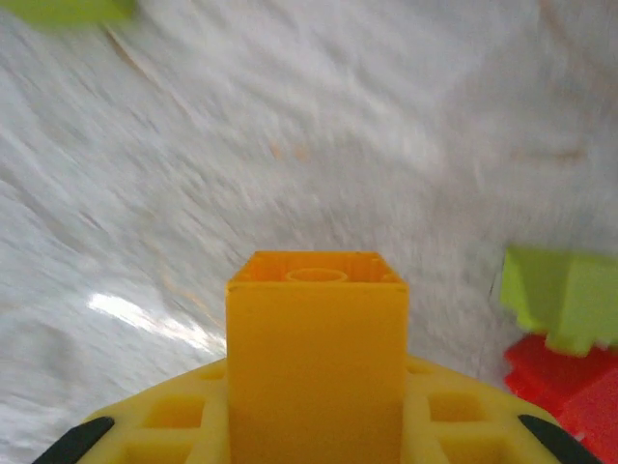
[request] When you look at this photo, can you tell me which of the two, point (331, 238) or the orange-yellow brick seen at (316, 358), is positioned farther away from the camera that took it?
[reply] point (331, 238)
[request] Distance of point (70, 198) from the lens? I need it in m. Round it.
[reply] 0.12 m
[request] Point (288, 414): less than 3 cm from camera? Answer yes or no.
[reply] no
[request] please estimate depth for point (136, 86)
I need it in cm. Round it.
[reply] 12 cm
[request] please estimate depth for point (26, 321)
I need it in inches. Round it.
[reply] 5 in
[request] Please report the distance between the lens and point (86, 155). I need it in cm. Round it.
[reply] 12 cm
